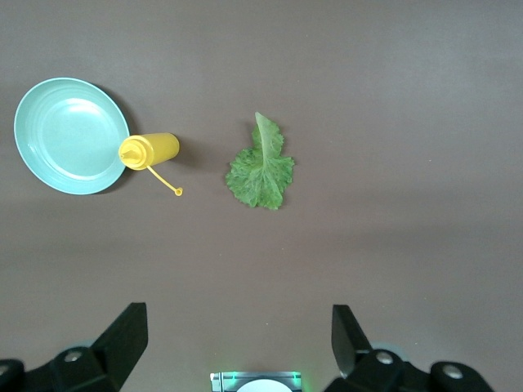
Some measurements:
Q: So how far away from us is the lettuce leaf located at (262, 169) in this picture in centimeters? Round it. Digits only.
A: 56
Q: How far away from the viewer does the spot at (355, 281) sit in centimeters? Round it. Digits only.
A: 62
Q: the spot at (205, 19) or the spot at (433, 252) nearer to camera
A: spot at (205, 19)
